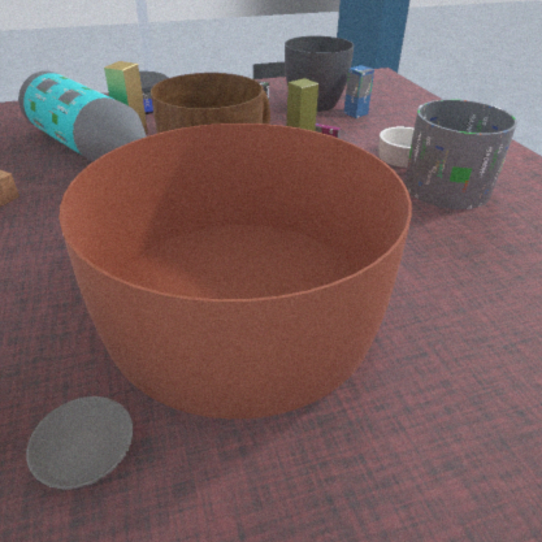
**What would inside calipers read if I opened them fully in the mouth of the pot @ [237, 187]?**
20 cm

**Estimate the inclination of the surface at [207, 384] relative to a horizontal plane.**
85 deg

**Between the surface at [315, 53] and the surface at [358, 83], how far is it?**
7 cm

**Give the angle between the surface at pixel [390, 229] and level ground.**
88 deg

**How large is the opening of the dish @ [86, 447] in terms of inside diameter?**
5 cm

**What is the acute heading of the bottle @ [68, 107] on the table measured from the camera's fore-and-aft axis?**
47 deg

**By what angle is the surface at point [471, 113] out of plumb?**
0 deg

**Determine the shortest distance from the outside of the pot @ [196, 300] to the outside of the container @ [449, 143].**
12 cm

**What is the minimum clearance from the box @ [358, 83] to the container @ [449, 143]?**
16 cm

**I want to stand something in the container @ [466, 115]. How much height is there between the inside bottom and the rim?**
7 cm

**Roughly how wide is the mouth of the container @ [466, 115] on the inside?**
8 cm

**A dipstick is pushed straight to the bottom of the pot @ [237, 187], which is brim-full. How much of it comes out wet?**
9 cm

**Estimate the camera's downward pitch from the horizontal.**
39 deg

